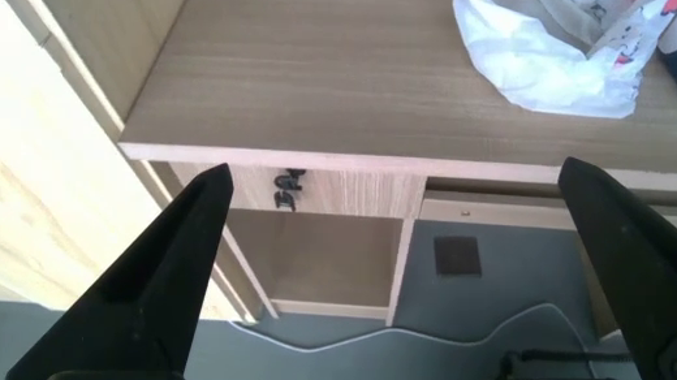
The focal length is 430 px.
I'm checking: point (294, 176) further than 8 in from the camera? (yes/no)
Yes
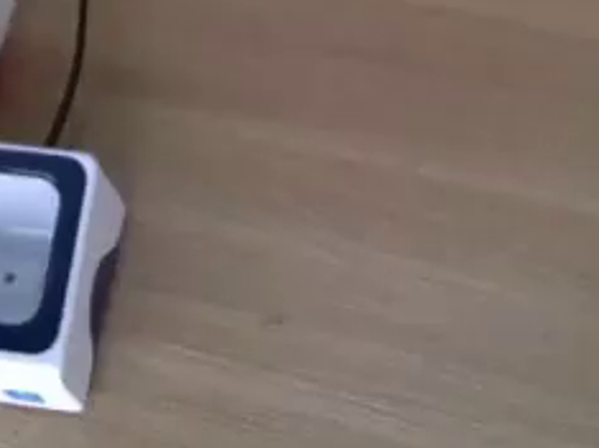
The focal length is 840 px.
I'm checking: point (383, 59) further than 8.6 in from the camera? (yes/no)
Yes
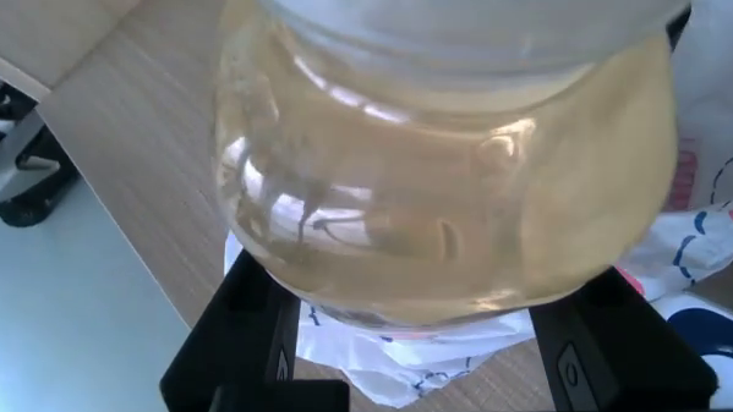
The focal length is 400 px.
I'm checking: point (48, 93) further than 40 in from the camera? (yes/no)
No
